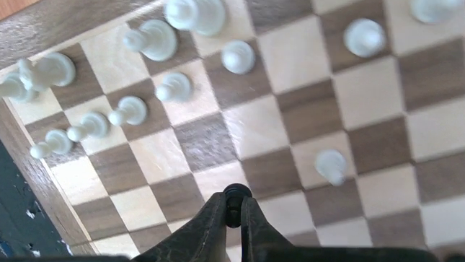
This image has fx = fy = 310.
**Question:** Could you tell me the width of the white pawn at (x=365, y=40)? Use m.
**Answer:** 0.019

